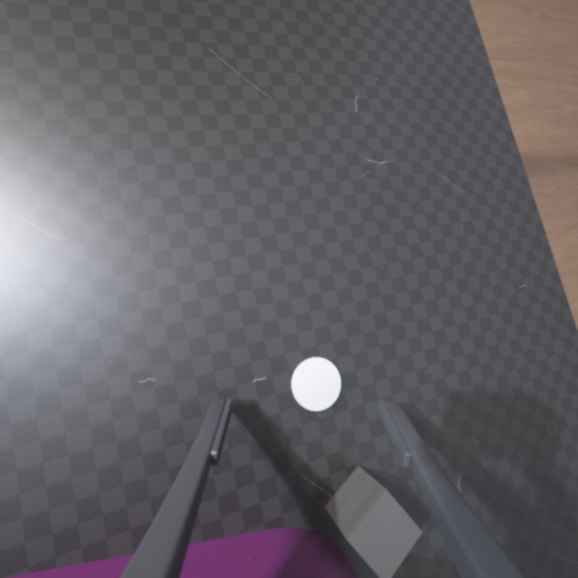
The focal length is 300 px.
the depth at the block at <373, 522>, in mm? Close to 122 millimetres.
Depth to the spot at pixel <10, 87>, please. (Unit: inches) 5.4 inches.
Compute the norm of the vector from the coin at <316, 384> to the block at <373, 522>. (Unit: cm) Close to 5.9 centimetres.
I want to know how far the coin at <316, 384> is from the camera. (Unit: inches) Approximately 5.8 inches.
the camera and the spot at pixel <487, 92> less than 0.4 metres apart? Yes.
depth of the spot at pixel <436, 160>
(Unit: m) Around 0.194 metres.
